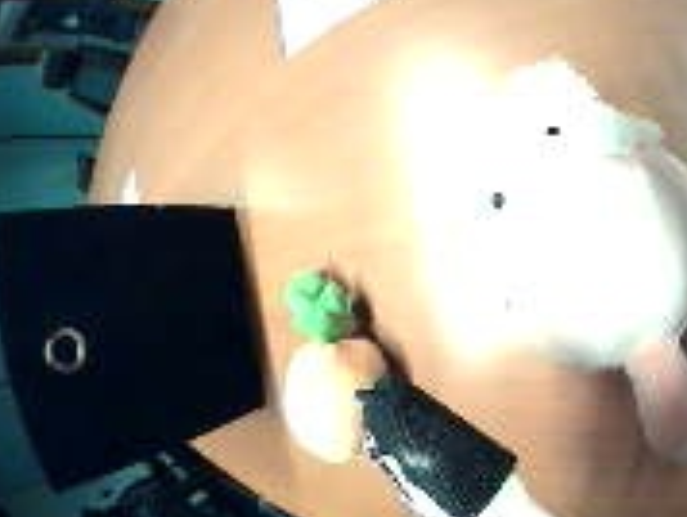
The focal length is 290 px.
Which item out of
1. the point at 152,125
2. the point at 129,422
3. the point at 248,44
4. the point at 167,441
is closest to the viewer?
the point at 129,422

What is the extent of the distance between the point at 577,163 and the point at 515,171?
2.6 cm

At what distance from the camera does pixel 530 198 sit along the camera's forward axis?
106mm

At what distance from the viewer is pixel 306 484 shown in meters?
0.32

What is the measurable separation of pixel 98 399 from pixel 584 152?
0.38 meters

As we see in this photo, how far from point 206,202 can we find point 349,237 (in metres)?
0.27

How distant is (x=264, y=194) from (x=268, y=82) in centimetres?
14.0

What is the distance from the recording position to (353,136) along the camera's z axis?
0.25 metres

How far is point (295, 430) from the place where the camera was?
19.9 centimetres

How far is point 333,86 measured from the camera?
0.27 metres

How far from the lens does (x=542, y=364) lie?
164 millimetres

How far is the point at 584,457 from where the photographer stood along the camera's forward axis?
0.449ft

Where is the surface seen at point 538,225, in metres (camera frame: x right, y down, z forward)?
(0.077, -0.015, 0.103)

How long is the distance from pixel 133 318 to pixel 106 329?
0.098ft

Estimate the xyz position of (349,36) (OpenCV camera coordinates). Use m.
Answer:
(0.005, -0.219, 0.252)

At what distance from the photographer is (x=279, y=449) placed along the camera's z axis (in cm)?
35.0

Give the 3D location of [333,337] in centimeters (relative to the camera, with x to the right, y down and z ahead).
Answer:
(-0.7, 6.0, 21.6)

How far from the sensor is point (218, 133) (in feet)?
1.30

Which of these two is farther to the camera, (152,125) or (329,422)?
(152,125)

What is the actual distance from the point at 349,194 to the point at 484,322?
154 millimetres

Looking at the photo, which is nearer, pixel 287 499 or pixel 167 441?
pixel 167 441

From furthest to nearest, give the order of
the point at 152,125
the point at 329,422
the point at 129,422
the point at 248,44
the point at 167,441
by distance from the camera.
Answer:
the point at 152,125 > the point at 248,44 > the point at 167,441 > the point at 129,422 > the point at 329,422
